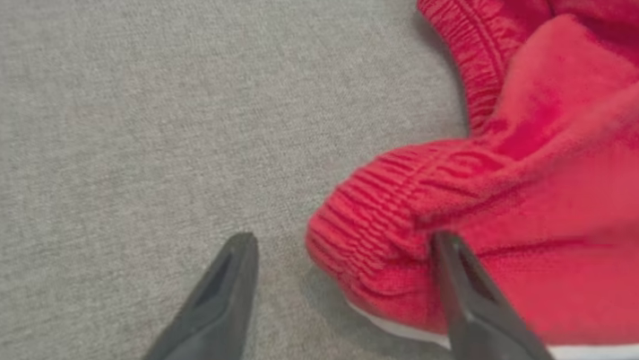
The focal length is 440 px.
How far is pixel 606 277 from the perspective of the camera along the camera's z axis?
13.0 cm

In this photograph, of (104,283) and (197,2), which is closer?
(104,283)

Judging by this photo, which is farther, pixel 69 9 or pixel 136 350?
pixel 69 9

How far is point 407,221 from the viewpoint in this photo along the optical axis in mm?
98

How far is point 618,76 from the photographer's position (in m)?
0.138

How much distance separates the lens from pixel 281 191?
13.8 cm

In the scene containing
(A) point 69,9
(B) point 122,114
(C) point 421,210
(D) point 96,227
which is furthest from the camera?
(A) point 69,9

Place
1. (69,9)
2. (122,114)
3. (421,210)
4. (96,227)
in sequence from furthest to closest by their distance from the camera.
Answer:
(69,9)
(122,114)
(96,227)
(421,210)

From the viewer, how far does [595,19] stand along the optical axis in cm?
14.8

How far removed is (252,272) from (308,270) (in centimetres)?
2.9

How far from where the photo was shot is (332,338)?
0.118 metres

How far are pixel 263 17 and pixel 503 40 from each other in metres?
0.095

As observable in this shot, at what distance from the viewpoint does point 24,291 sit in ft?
0.366

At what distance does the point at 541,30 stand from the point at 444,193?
0.080 metres

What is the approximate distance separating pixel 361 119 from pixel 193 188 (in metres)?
0.063

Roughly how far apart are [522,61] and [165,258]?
12.0cm

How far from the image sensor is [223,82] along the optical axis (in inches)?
6.22

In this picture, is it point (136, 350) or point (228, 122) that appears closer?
point (136, 350)

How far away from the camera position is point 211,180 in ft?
0.445

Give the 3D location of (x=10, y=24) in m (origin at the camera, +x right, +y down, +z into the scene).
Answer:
(-0.107, -0.054, 0.158)

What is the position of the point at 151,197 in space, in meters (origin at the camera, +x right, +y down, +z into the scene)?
(-0.048, 0.006, 0.129)

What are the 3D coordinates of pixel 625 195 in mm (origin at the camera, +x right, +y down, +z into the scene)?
(99, 5, 135)

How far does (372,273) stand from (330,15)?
5.07 inches
